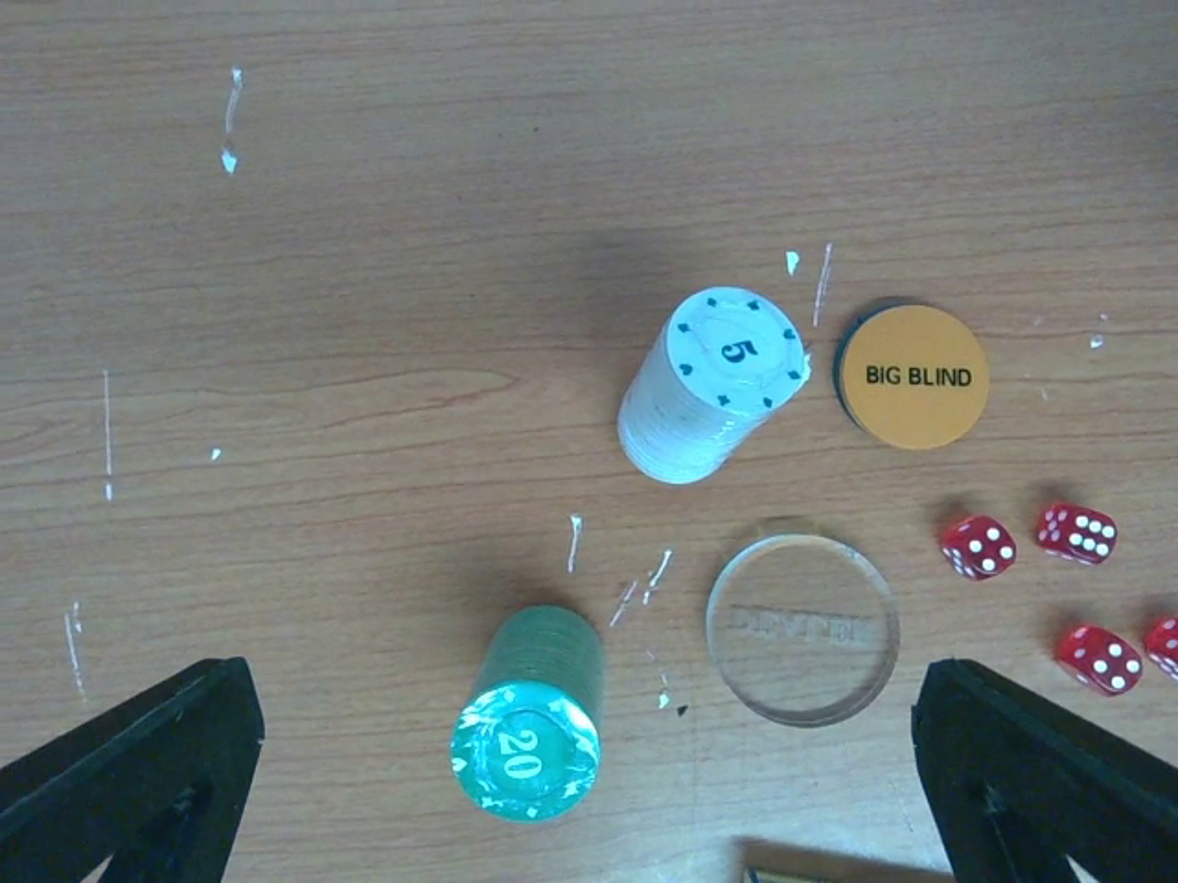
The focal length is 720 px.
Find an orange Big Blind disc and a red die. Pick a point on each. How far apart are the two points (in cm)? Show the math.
Orange Big Blind disc: at (913, 372), depth ≈ 23.7 cm
Red die: at (1090, 652), depth ≈ 22.2 cm
Gap across the image ≈ 10.1 cm
Depth gap = 23.7 − 22.2 = 1.5 cm
Straight-line distance = √(gap across the image² + depth gap²) = √(10.1² + 1.5²) = 10.2 cm
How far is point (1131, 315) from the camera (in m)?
0.24
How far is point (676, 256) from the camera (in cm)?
25.1
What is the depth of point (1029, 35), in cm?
25.4
